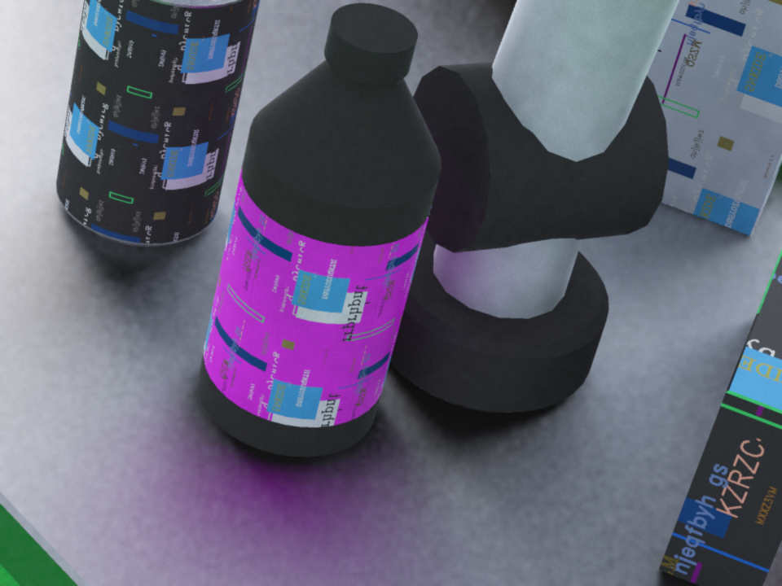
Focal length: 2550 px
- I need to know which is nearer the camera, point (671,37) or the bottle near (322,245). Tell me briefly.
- The bottle near (322,245).
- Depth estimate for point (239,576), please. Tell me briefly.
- About 0.888 metres.
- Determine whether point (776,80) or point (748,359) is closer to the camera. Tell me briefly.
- Going with point (748,359).
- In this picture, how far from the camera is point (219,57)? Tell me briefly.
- Roughly 0.967 metres.
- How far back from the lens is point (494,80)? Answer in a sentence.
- The camera is 0.926 metres from point (494,80).
